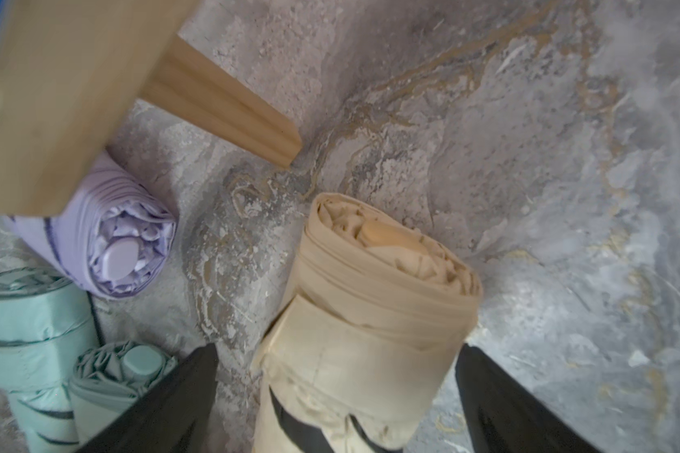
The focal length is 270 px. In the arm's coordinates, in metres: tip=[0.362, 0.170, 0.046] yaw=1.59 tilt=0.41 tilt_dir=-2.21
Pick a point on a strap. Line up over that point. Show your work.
Strap: pixel (25, 367)
Spot straight below the gripper: (341, 361)
Error right in the image ~ -0.207 m
Error up in the image ~ -0.059 m
Image right, in the arm's axes = (cos(yaw), sin(yaw)) = (cos(1.59), sin(1.59)) = (-0.019, 1.000)
Image up, in the arm's axes = (-sin(yaw), cos(yaw)) = (-1.000, -0.019)
Move = error right * image right + error up * image up = -0.207 * (-0.019, 1.000) + (-0.059) * (-1.000, -0.019) = (0.063, -0.206) m
New position = tip + move = (0.362, 0.170) + (0.063, -0.206) = (0.425, -0.036) m
Length of the move = sqrt(0.063**2 + (-0.206)**2) = 0.215 m
Lined up before the move (within 0.02 m)? 0.215 >= 0.02, so no
